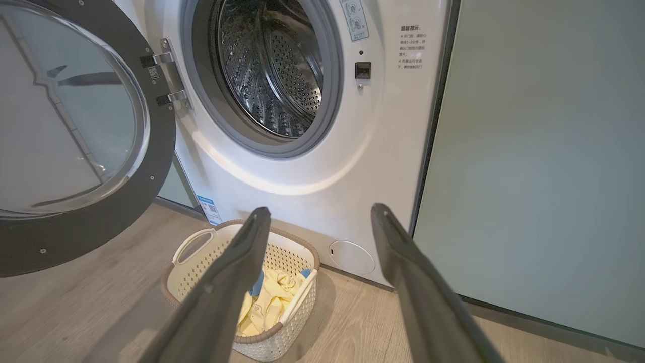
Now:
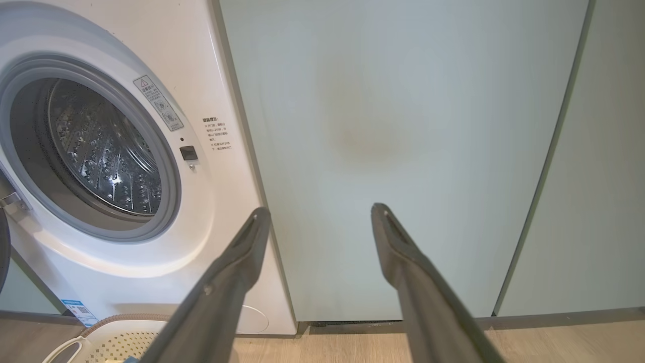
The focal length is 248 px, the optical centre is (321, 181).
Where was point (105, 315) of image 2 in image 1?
[230, 218]
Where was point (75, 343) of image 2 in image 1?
[208, 233]
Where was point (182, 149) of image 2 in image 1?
[357, 65]
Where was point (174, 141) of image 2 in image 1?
[351, 54]
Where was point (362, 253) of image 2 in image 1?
[527, 230]
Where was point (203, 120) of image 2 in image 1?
[402, 28]
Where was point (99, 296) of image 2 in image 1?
[230, 200]
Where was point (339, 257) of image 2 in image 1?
[495, 227]
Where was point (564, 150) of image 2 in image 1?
out of view
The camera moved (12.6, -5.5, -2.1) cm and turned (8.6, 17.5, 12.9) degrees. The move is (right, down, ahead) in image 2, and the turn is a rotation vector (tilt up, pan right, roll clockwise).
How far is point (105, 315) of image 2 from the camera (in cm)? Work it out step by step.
In image 1: (230, 218)
Lens distortion: too large to triangulate
Depth ≈ 60.4 cm
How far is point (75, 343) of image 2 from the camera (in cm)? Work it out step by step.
In image 1: (208, 233)
Lens distortion: too large to triangulate
Depth ≈ 47.7 cm
